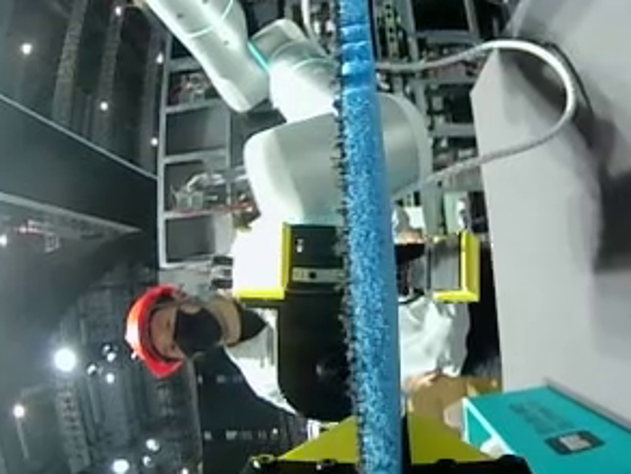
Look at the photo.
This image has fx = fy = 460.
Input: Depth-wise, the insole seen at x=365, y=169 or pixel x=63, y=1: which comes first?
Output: the insole seen at x=365, y=169
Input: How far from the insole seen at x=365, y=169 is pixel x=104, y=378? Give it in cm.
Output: 621.7 centimetres
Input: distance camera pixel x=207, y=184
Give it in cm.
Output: 248.7 centimetres
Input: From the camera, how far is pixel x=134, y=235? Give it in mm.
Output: 6112 millimetres
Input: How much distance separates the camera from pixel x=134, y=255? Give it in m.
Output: 6.146 metres
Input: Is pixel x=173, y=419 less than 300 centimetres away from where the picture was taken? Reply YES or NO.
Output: NO
